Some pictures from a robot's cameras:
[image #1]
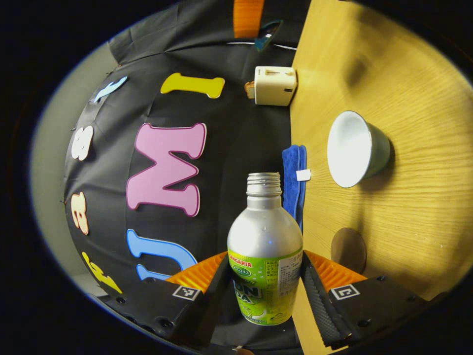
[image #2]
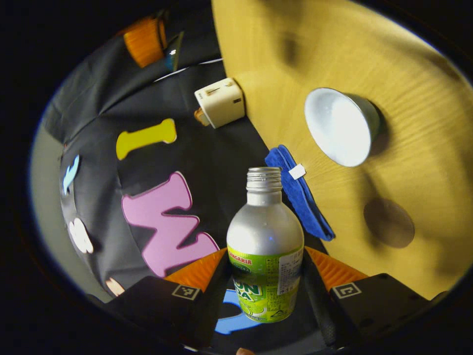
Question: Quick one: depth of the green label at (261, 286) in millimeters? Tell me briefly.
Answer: 89 millimeters or so.

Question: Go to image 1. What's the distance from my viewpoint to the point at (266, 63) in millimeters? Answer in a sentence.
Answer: The depth is 417 millimeters.

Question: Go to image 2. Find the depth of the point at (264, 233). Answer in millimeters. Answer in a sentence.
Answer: It's 93 millimeters away.

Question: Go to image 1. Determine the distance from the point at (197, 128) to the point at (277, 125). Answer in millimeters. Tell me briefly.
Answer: ~258 millimeters

